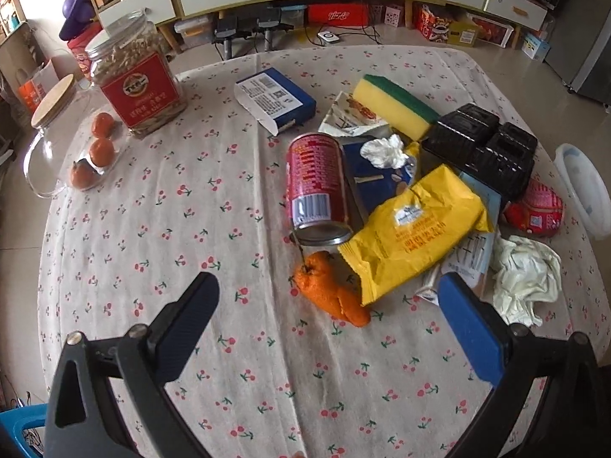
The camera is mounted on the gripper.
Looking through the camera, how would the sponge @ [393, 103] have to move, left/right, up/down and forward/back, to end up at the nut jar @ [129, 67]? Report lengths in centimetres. left 28.0, then up 5.1, then back 4.3
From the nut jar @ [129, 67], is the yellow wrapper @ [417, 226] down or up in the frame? down
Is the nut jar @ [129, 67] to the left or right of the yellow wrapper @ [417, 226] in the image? left
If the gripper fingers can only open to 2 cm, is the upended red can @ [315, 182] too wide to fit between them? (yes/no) yes
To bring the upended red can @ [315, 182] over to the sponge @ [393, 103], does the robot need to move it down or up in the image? up
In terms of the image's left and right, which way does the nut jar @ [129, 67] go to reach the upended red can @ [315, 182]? right
